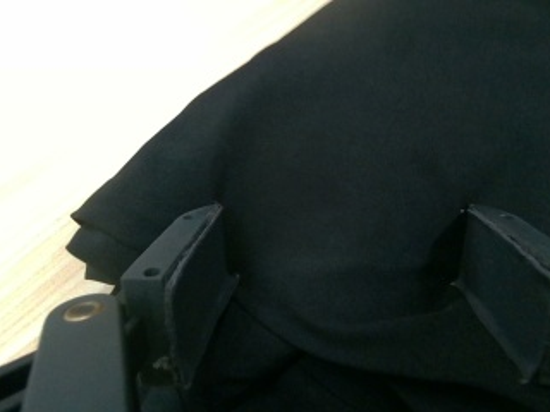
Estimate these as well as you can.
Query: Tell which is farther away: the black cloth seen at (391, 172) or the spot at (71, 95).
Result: The spot at (71, 95) is deeper.
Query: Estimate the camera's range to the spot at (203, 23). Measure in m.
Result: It's roughly 0.216 metres from the lens.
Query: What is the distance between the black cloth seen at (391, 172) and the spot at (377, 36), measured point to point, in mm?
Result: Around 78 millimetres.
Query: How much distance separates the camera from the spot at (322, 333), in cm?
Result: I'd say 9.5 centimetres.
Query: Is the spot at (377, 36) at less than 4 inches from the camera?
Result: No.
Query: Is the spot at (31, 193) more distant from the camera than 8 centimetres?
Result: Yes.
